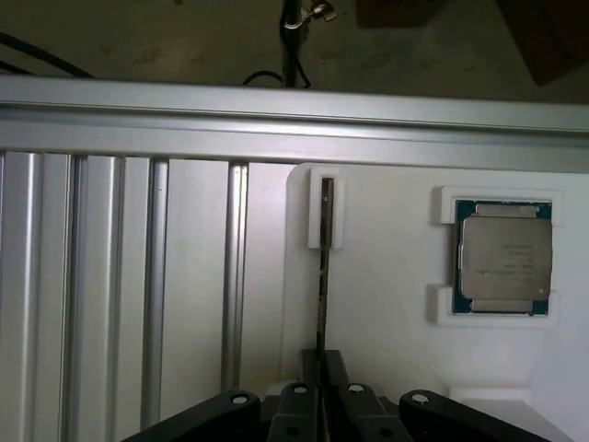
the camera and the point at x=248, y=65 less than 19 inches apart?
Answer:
no
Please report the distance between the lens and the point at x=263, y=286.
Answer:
7.1 inches
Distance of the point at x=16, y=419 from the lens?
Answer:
7.0 inches
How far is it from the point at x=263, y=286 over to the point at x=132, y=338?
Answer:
2.8 inches
